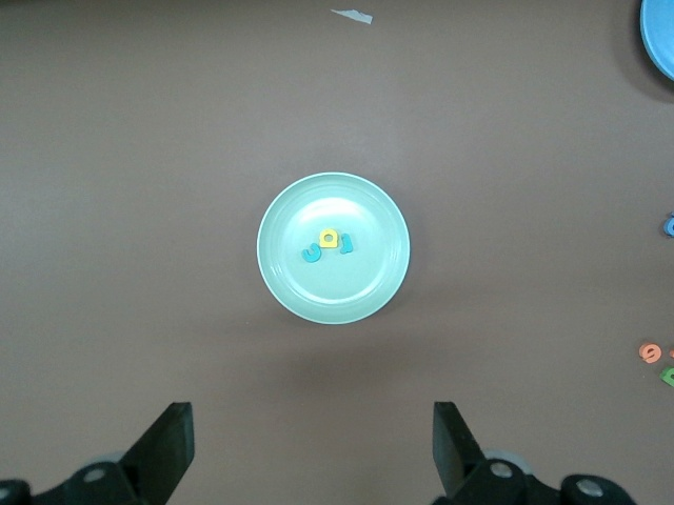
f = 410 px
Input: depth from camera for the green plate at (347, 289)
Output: 54.9 cm
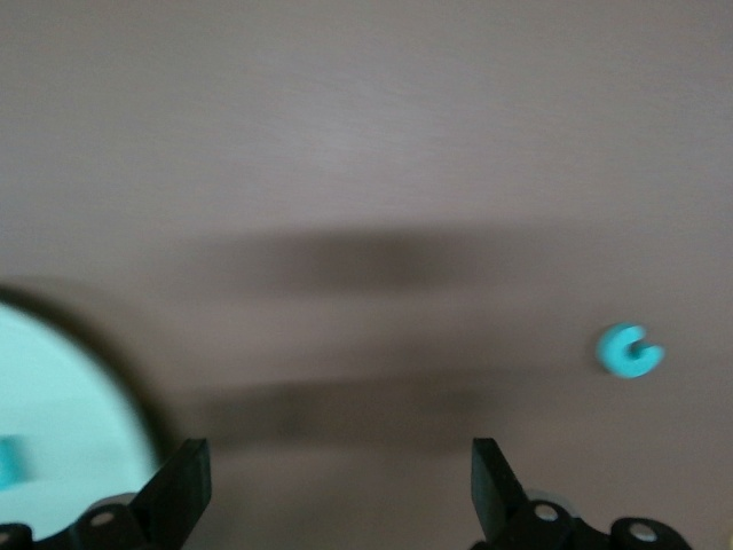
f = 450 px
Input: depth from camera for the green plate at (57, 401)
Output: 20.6 cm
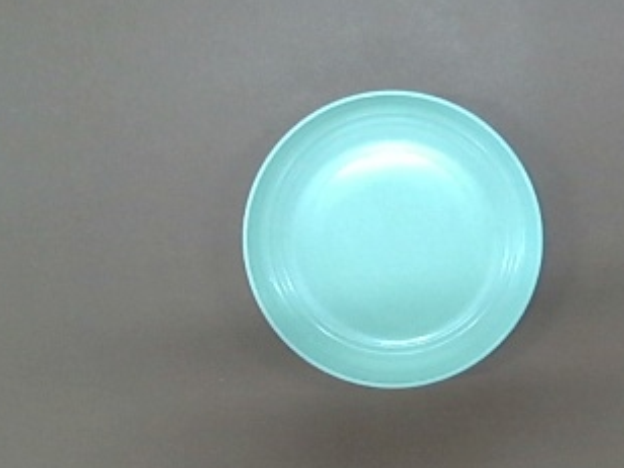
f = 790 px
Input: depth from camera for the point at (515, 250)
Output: 51.4 cm
